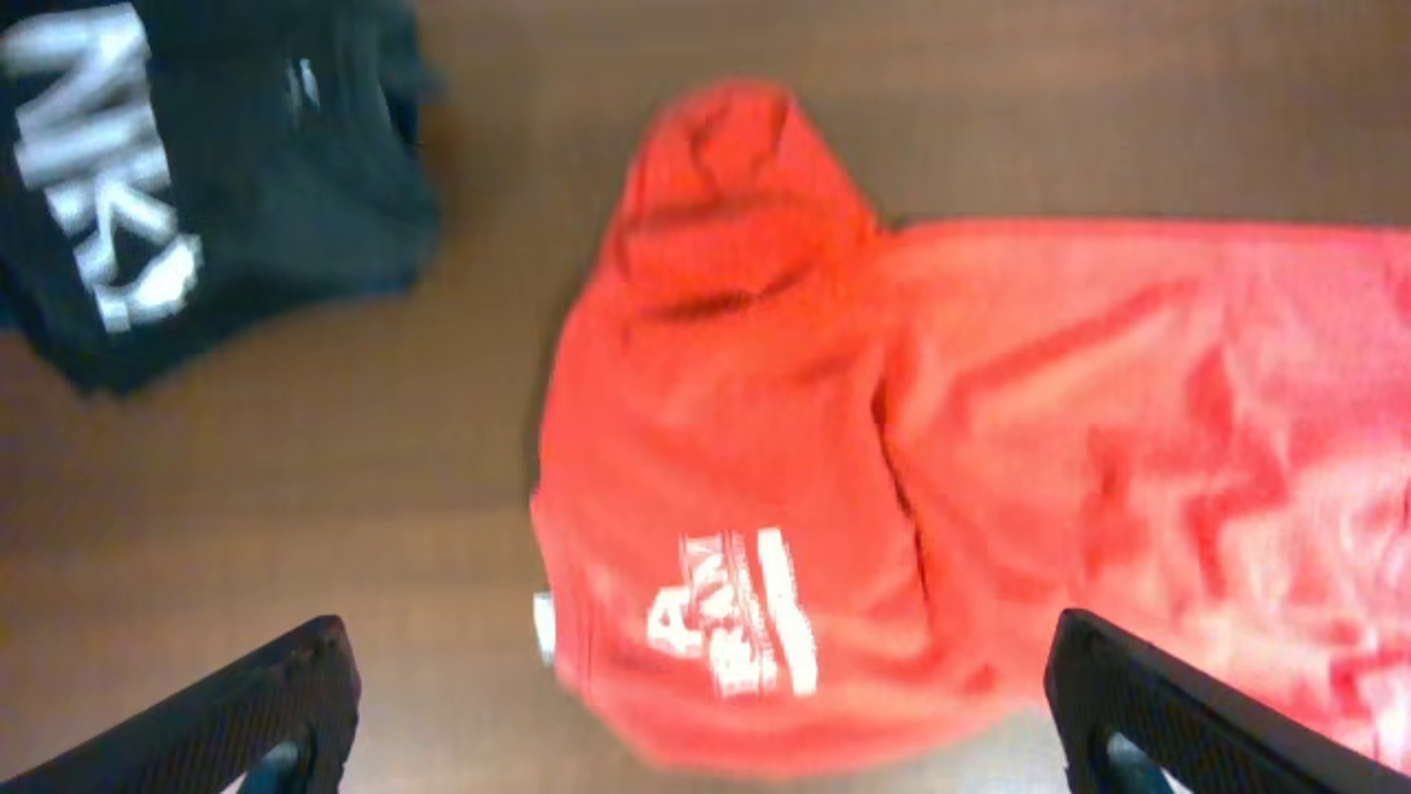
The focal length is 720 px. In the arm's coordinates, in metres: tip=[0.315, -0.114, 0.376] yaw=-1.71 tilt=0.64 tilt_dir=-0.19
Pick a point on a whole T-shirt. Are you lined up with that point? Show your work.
Whole T-shirt: pixel (922, 433)
Going straight down, the gripper lands at: (681, 555)
Gap right in the picture ≈ 0.162 m
Gap up in the picture ≈ 0.082 m
Picture right, in the arm's axes = (cos(yaw), sin(yaw)) = (cos(-1.71), sin(-1.71)) = (-0.139, -0.990)
Picture up, in the arm's axes = (-sin(yaw), cos(yaw)) = (0.990, -0.139)
Move = gap right × picture right + gap up × picture up = 0.162 × (-0.139, -0.990) + 0.082 × (0.990, -0.139) = (0.059, -0.172) m
Goal = tip + move = (0.315, -0.114) + (0.059, -0.172) = (0.374, -0.286) m
Length of the move = √(0.059² + (-0.172)²) = 0.182 m
Lined up (within 0.02 m)? 0.182 ≥ 0.02, so no
